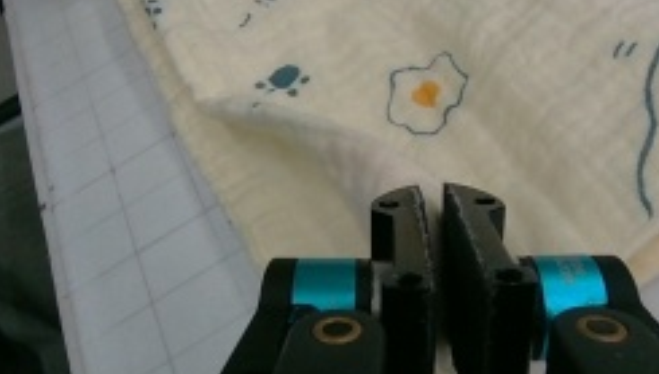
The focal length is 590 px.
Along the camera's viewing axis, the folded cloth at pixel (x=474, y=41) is 6.8 in out.
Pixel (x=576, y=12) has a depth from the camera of 6.3 in.
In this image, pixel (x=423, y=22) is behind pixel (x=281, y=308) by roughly 4.2 in.
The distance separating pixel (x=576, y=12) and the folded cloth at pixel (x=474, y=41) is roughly 1.1 in.
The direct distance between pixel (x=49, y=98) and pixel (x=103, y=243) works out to 3.5 in.
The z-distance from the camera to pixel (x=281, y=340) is 3.0 in.
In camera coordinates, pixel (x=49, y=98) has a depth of 9.4 in.
